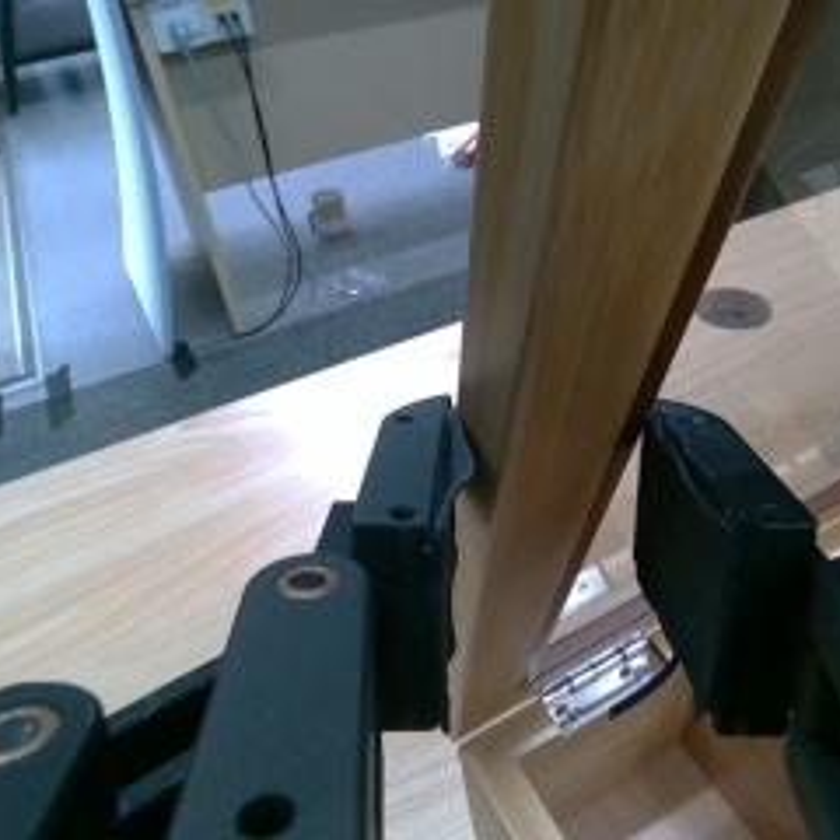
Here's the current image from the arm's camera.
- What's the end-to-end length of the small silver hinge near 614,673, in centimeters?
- close to 3.9 cm
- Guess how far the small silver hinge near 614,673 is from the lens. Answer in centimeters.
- Looks like 22.6 cm.
